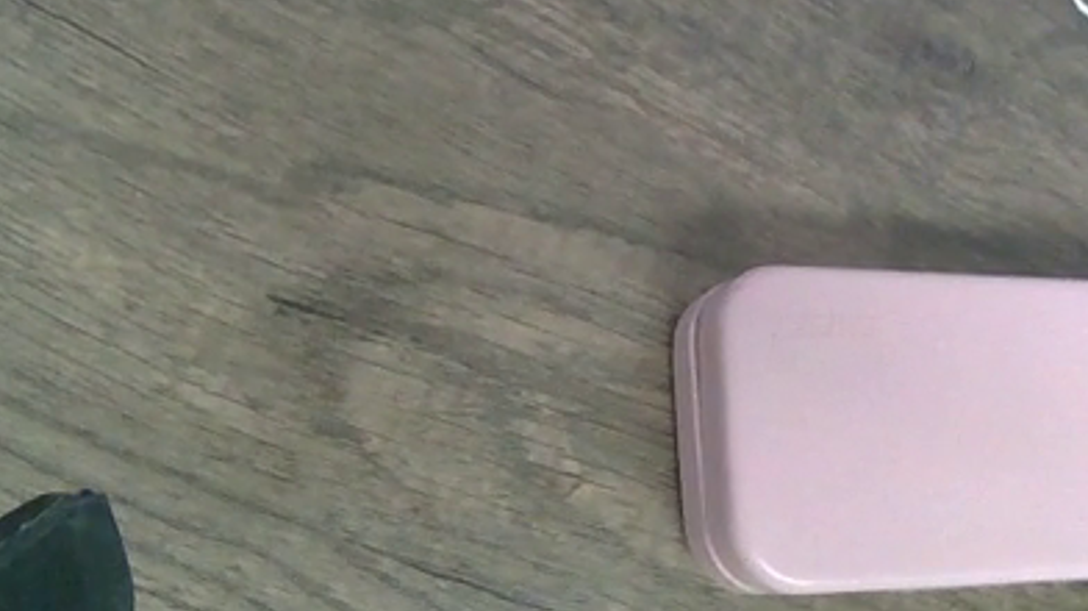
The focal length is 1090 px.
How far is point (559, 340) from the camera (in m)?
0.251
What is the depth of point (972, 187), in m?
0.303
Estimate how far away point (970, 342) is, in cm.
24.9
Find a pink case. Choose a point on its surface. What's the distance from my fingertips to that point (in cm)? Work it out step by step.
Where the fingertips would meet: pixel (628, 550), depth ≈ 9.5 cm
Pink case: pixel (884, 429), depth ≈ 23.6 cm
Ahead = object depth - fingertip depth = 23.6 - 9.5 = 14.1 cm
Right of the fingertips ≈ 5.6 cm
Down from the fingertips ≈ 2.5 cm
Total distance = √(ahead² + right² + down²) = √(14.1² + 5.6² + 2.5²) = 15.4 cm
